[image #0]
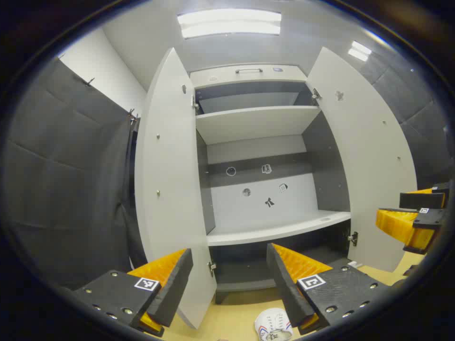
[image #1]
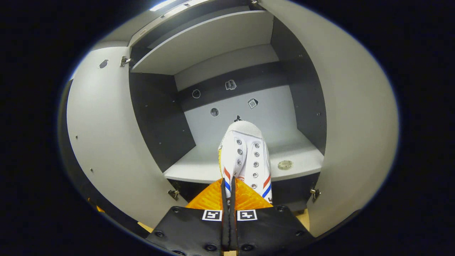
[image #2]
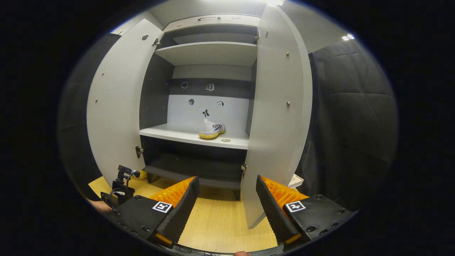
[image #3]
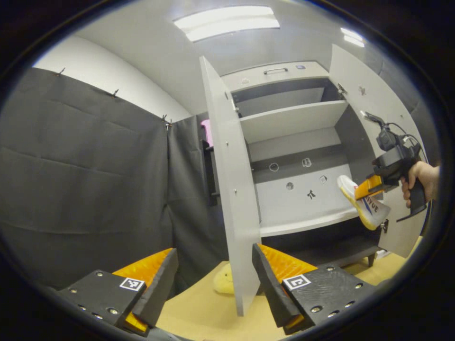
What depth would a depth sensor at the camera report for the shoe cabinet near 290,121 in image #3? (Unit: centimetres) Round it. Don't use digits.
Sixty centimetres
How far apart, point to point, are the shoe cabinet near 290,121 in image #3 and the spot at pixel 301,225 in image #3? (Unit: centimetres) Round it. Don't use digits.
Forty-eight centimetres
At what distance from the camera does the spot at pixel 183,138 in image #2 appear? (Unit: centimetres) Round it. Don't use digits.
Forty centimetres
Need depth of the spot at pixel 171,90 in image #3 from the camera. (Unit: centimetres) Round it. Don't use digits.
Two hundred nineteen centimetres
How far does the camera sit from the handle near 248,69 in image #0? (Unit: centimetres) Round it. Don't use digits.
Fifty-seven centimetres
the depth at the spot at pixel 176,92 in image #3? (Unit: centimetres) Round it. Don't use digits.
Two hundred twenty-six centimetres
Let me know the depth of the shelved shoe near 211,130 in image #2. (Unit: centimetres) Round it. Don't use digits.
Forty-three centimetres
